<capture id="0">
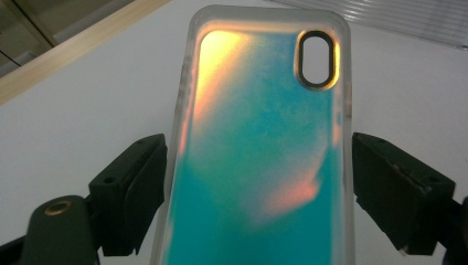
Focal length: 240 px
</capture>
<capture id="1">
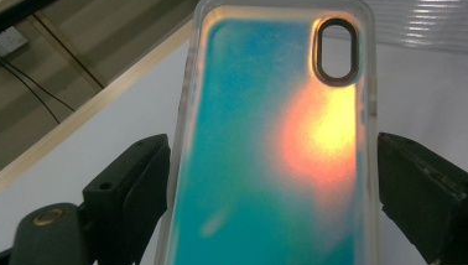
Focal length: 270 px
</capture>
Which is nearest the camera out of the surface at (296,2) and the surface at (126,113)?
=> surface at (296,2)
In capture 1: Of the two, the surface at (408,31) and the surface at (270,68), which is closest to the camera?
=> surface at (270,68)
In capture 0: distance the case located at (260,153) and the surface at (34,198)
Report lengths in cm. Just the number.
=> 20
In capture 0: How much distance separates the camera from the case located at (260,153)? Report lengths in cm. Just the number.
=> 9
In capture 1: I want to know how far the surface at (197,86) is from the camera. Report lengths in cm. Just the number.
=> 10
